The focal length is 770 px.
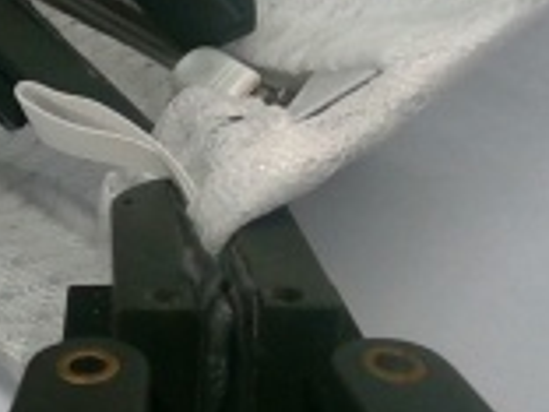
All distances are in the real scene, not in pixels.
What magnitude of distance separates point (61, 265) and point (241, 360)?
0.076 m

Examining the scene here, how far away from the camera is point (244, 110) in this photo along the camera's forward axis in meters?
0.115

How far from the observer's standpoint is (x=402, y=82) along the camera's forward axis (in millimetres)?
105

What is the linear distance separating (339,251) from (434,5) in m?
0.046

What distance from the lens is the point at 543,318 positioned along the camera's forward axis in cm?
13.6

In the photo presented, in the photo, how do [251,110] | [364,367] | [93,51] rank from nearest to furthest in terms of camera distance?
[364,367] < [251,110] < [93,51]

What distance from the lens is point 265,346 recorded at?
7.7 centimetres

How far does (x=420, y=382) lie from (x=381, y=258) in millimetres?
73

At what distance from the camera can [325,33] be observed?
0.136 m

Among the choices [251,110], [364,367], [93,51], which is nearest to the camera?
[364,367]

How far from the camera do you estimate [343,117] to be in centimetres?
10.5

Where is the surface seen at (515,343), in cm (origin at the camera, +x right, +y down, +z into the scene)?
(3.8, 2.3, 13.5)

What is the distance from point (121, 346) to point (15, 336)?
0.074 m

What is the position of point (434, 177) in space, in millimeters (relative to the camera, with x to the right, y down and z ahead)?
(28, -5, 145)

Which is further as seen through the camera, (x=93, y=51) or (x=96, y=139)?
(x=93, y=51)

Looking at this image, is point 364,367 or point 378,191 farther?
point 378,191

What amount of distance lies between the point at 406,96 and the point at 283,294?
0.121 feet

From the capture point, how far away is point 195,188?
0.339ft

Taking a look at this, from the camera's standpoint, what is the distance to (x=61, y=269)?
145mm

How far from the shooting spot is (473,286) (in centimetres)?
13.9

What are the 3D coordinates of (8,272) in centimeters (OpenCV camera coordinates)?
(-5.3, 1.3, 14.6)
